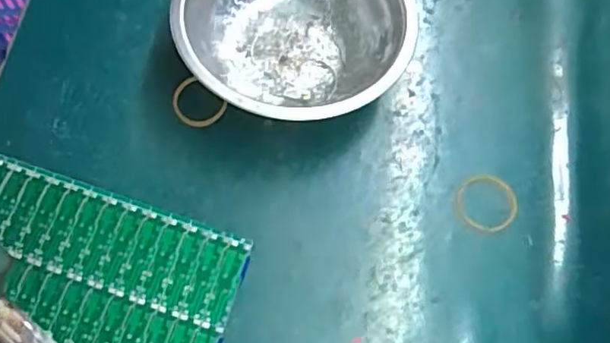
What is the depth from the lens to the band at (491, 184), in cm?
31.4
